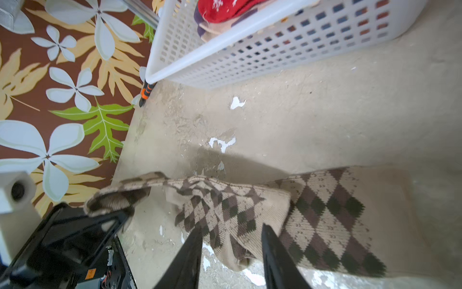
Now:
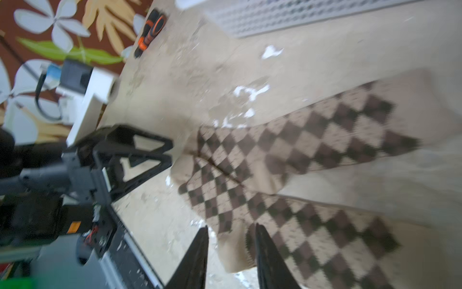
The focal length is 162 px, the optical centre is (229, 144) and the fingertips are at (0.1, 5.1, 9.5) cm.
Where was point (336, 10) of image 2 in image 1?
[288, 64]
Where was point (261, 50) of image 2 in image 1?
[229, 101]
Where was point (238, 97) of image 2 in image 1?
[212, 148]
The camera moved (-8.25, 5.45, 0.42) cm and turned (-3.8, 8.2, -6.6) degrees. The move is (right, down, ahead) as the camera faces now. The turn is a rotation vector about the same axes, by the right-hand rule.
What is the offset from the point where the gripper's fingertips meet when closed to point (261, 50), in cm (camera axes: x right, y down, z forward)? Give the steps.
Same point in image 1: (229, 101)
Lens distortion: small
Without the rotation = (229, 101) rotated by (3.8, -8.2, 6.6) degrees = (211, 88)
Disparity in x = 211 - 261 = -50 px
Pixels from centre = 211 - 229 = -18 px
Depth = (focal length * move right - pixels from centre * move ahead) / disparity = (162 * (-8.25) - (-18) * 0.42) / (-50) = (-1336.5 - (-7.56)) / (-50) = -1328.94 / (-50) = 26.6 cm
Right of the camera: about 5.3 cm
Down from the camera: about -14.2 cm
From the fingertips = (right, down, depth) - fingertips = (5.3, -14.2, 26.6) - (0.1, 5.1, 9.5) = (5.2, -19.3, 17.1) cm
If I closed now, would that point be between the fingertips? no
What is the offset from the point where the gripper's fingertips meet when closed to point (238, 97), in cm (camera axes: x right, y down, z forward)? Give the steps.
Same point in image 1: (212, 148)
Lens distortion: small
Without the rotation = (212, 148) rotated by (3.8, -8.2, 6.6) degrees = (188, 134)
Disparity in x = 188 - 238 = -50 px
Pixels from centre = 188 - 229 = -41 px
Depth = (focal length * move right - pixels from centre * move ahead) / disparity = (162 * (-8.25) - (-41) * 0.42) / (-50) = (-1336.5 - (-17.22)) / (-50) = -1319.28 / (-50) = 26.4 cm
Right of the camera: about 1.5 cm
Down from the camera: about -7.1 cm
From the fingertips = (right, down, depth) - fingertips = (1.5, -7.1, 26.4) - (0.1, 5.1, 9.5) = (1.4, -12.2, 16.9) cm
If I closed now, would that point be between the fingertips? no
